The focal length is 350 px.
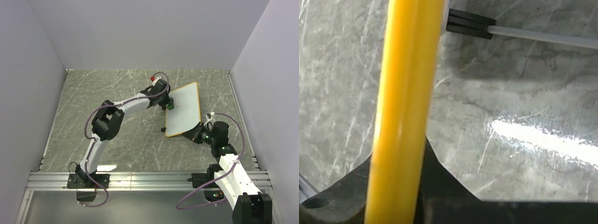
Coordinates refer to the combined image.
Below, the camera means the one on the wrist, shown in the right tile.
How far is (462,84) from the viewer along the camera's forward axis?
0.804 feet

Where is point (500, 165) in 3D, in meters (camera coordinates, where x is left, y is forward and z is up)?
(-0.033, 0.225, -0.034)

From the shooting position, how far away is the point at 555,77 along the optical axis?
194 mm

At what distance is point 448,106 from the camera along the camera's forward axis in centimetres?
25.6

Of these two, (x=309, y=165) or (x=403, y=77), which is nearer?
(x=403, y=77)

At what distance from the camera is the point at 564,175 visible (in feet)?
0.638

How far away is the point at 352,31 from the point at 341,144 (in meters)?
0.127

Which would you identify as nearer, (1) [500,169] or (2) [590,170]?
(2) [590,170]

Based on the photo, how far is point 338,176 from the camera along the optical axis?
397 millimetres

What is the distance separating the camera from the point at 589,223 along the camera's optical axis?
34 millimetres

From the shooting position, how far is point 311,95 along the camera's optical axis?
1.449ft

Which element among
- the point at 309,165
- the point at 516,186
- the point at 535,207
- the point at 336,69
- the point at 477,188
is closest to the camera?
the point at 535,207

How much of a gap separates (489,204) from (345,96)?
0.360 meters

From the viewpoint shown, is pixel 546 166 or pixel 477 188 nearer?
pixel 546 166

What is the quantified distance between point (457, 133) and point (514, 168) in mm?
51

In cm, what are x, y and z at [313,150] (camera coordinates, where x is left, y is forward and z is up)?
(17.9, 44.8, -5.2)

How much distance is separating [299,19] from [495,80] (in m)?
0.353

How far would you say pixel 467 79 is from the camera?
0.241 meters

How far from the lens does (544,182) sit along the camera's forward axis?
8.02 inches

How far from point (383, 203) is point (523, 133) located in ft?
0.528

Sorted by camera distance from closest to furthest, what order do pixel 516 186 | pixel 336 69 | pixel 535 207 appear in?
pixel 535 207 < pixel 516 186 < pixel 336 69

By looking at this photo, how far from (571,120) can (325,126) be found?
313 mm

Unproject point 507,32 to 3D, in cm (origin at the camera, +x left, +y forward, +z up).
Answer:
(-3.6, 21.5, 4.9)
